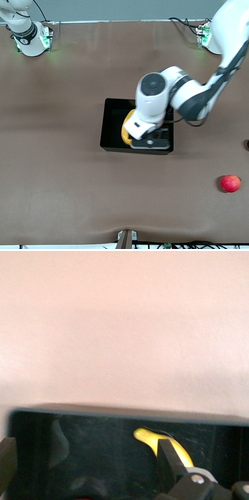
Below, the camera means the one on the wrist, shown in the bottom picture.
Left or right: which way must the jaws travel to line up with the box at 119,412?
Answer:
right
